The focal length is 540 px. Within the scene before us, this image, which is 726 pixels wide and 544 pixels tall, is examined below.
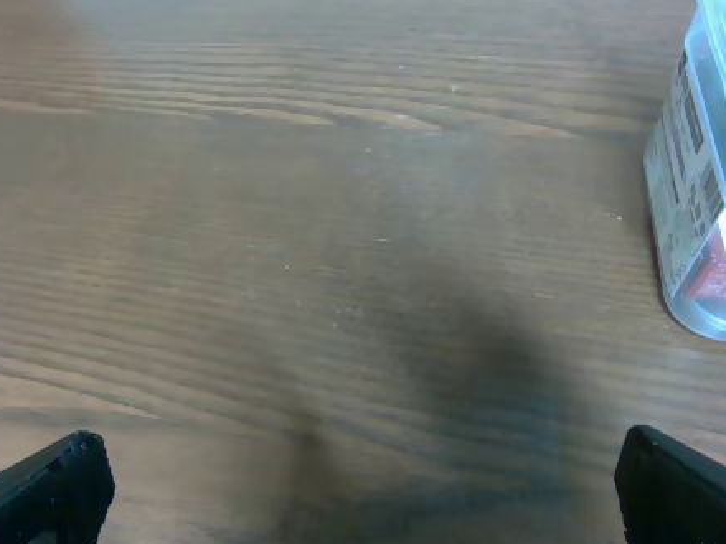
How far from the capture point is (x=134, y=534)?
19.1cm

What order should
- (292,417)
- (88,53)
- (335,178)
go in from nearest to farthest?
(292,417) < (335,178) < (88,53)

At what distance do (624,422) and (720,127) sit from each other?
10.7 centimetres

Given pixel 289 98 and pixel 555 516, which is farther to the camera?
pixel 289 98

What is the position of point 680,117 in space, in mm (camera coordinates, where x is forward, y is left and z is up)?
(215, -127, 62)

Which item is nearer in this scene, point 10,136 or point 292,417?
point 292,417

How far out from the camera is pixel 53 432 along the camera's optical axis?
0.707 ft

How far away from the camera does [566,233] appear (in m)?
0.252

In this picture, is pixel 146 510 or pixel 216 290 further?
pixel 216 290

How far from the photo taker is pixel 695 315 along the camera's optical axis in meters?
0.208

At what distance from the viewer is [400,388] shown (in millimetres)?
215

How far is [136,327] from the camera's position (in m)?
0.241

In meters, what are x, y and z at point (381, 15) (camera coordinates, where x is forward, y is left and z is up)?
(0.371, -0.013, 0.179)

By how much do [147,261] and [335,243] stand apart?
9.4 cm

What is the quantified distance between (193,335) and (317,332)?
56mm

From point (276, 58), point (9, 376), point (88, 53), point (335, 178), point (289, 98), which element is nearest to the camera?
point (9, 376)

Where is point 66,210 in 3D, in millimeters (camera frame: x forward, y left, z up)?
(289, 163, 34)

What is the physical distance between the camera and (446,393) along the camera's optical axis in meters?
0.212

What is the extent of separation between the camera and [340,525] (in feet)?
0.614

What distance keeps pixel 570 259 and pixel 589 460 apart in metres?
0.090

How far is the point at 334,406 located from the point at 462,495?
58 millimetres

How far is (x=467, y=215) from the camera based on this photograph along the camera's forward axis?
0.263 metres

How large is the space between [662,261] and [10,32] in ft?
1.564
